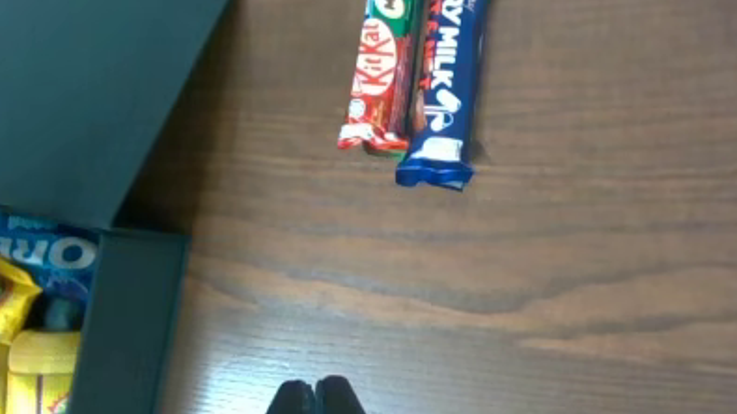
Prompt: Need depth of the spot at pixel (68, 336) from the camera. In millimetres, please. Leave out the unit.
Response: 312

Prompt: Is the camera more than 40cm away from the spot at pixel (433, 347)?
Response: no

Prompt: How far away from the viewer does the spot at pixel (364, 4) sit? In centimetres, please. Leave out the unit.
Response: 34.1

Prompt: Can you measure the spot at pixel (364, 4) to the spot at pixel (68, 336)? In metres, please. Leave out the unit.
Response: 0.246

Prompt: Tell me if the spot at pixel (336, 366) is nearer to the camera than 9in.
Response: no

